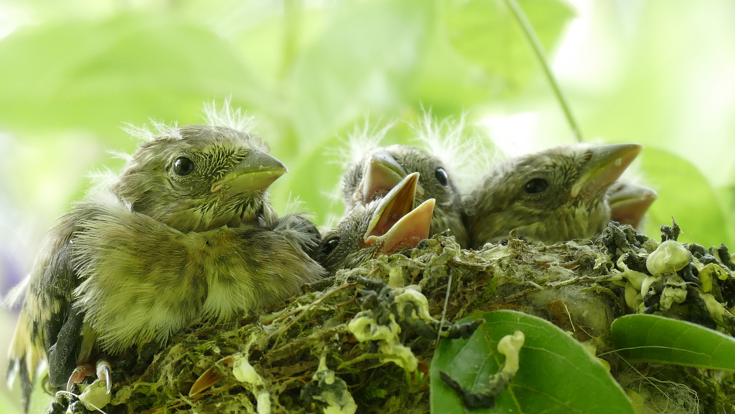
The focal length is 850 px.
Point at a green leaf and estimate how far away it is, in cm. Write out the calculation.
Pixel: (683, 199)
Endpoints: (646, 148), (716, 245)
Size in the image = √((716 − 646)² + (245 − 148)²) = 120 px
Actual size ≈ 2.4 cm
Depth = focal length × actual size / size in the image = 850 × 2.4 / 120 = 17.0 cm
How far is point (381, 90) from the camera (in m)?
0.18
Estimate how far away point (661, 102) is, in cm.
21.6
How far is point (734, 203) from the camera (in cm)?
16.9
